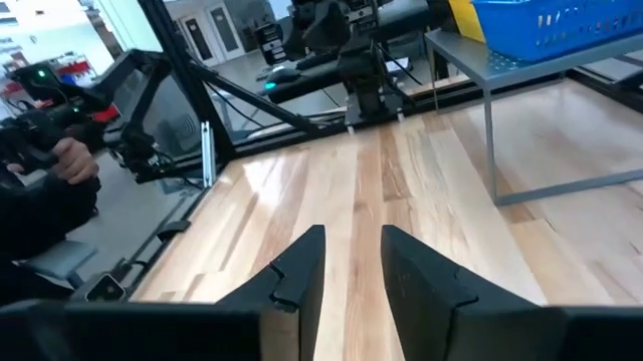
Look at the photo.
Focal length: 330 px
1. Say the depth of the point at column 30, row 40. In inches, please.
~128.5 in
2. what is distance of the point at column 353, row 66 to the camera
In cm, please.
~63.8 cm
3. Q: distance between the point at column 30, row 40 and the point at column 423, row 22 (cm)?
~407.9 cm
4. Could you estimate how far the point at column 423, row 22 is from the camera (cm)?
~99.1 cm
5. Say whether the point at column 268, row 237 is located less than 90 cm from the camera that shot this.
yes
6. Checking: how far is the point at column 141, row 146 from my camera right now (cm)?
~83.6 cm
